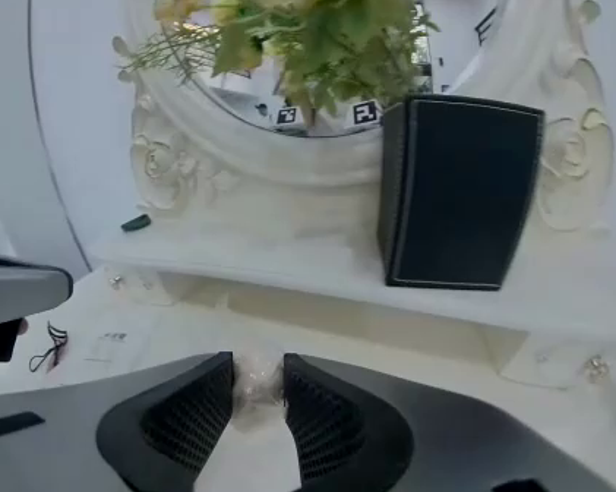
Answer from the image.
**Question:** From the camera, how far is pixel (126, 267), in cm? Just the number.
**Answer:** 23.8

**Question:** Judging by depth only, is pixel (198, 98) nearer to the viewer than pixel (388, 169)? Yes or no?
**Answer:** No

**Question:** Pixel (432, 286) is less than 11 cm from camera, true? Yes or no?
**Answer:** No

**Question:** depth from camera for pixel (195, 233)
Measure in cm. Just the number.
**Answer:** 27.2

